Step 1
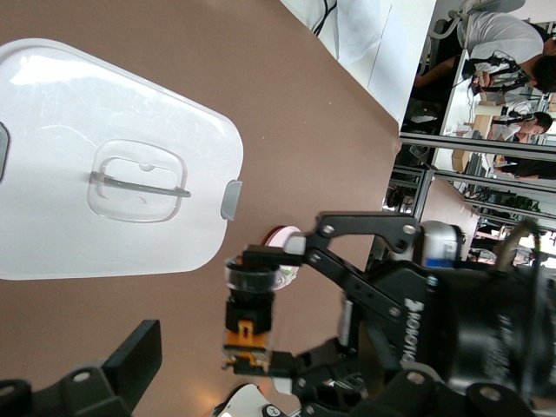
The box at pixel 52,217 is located 29.0 centimetres from the end effector's fingertips.
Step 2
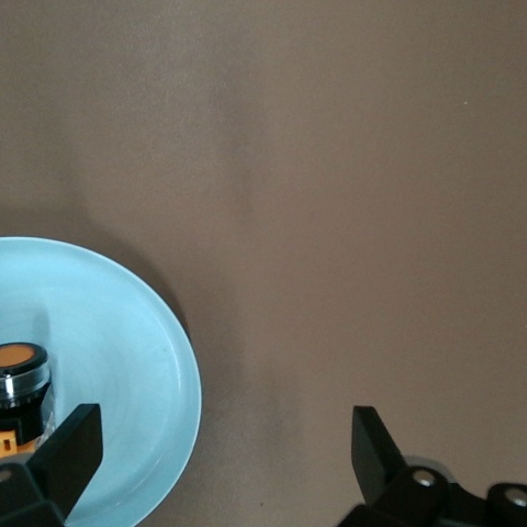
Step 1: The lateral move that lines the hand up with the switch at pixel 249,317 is 0.8 centimetres left.
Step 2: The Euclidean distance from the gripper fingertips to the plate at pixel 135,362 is 10.3 centimetres.
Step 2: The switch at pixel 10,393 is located 11.4 centimetres from the end effector's fingertips.
